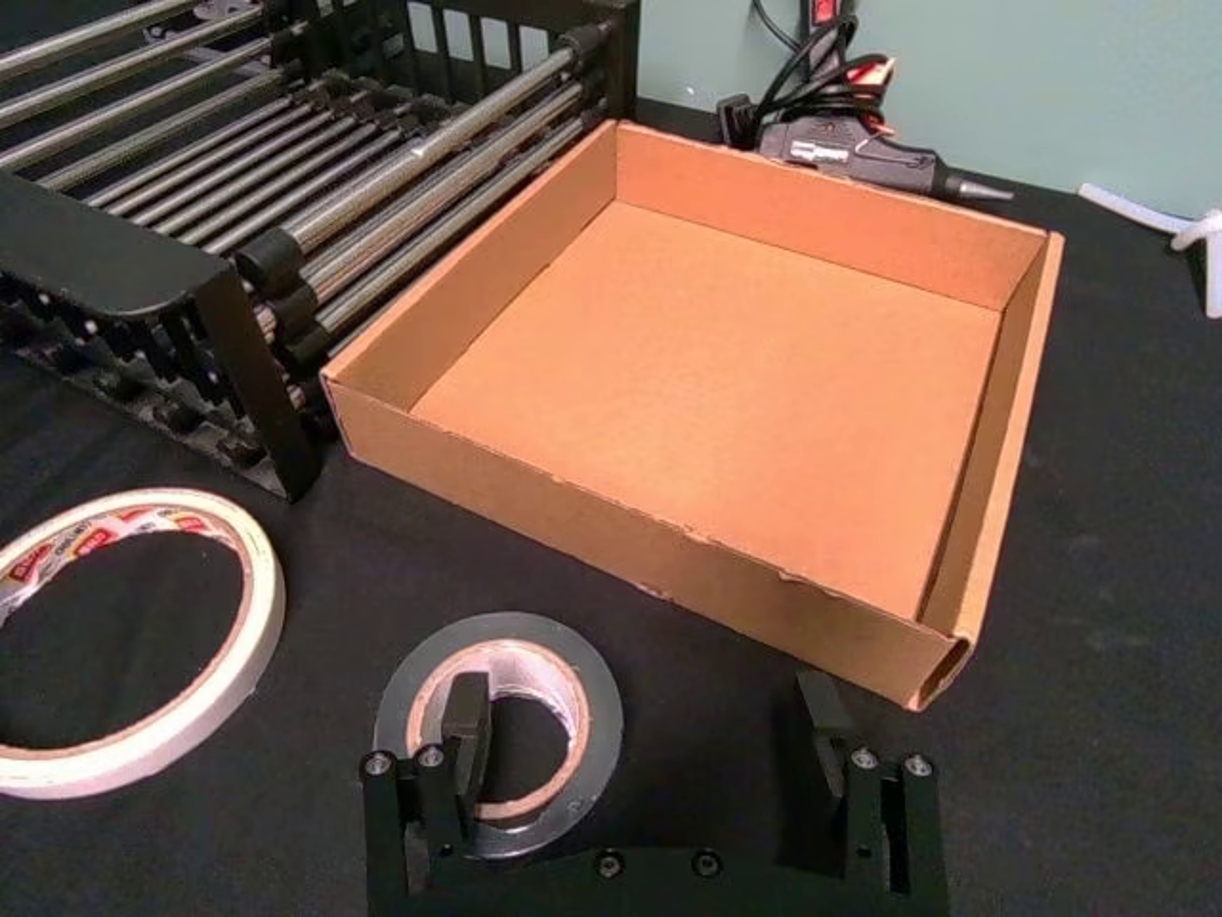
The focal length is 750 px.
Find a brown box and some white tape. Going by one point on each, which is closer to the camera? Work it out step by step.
Brown box: at (736, 377), depth ~ 29.0 cm
White tape: at (142, 749), depth ~ 18.6 cm
Compare the depths: 18.6 < 29.0
Closer to the camera: white tape
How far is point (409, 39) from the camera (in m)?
0.386
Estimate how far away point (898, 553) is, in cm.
23.8
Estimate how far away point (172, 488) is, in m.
0.254
